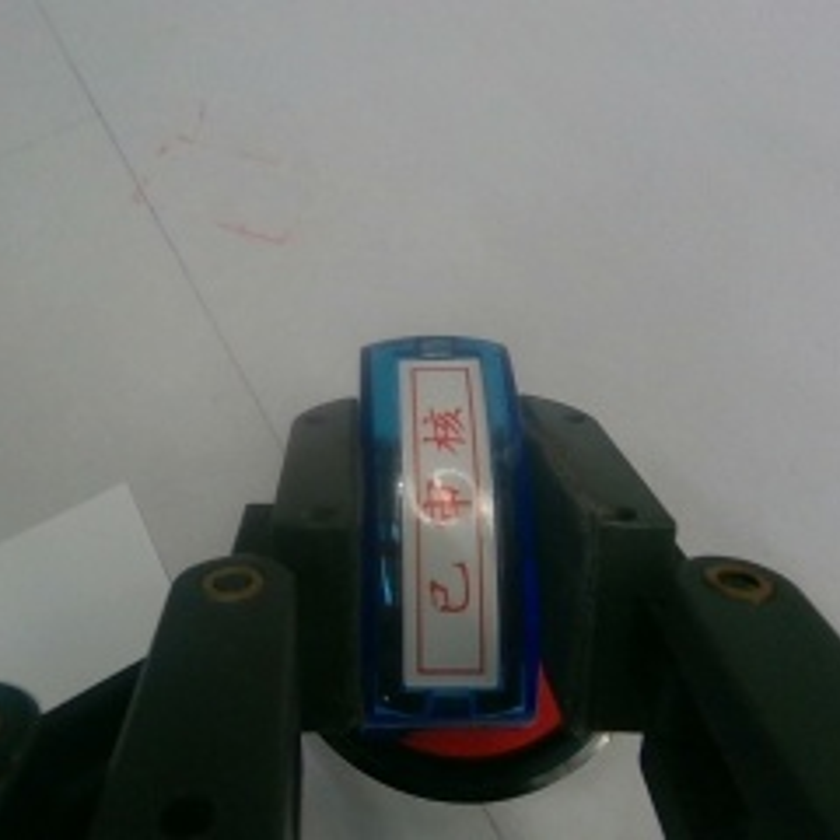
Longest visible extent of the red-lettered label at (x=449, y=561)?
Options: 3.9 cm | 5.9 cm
3.9 cm
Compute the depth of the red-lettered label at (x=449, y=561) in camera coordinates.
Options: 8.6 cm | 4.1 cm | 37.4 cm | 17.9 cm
8.6 cm
